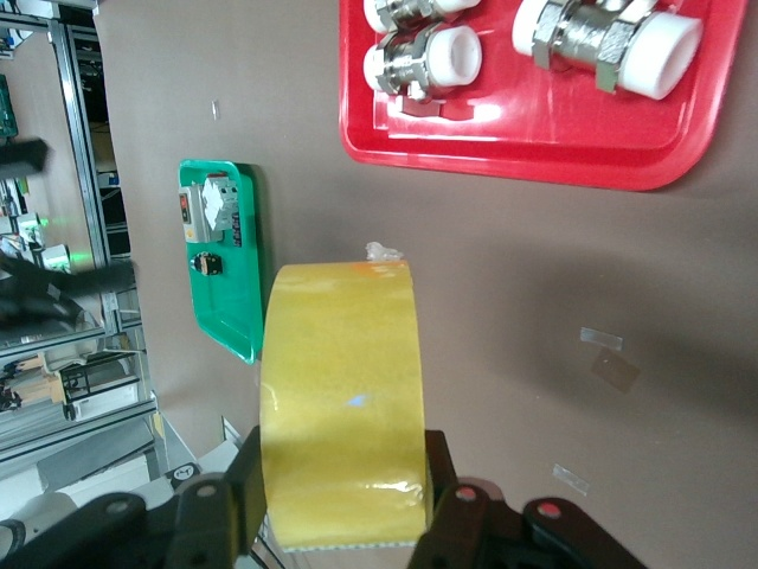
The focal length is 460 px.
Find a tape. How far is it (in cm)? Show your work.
Position in the image: (345, 379)
Endpoints: (259, 410), (423, 401)
Span in pixels = √((423 - 259)² + (410 - 401)²) = 164 px
Physical span ≈ 4.7 cm
Distance from the camera = focal length · physical span / span in pixels = 460 · 4.7 / 164 = 13.2 cm
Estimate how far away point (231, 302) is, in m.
0.845
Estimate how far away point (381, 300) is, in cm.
14.3
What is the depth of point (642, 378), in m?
0.325
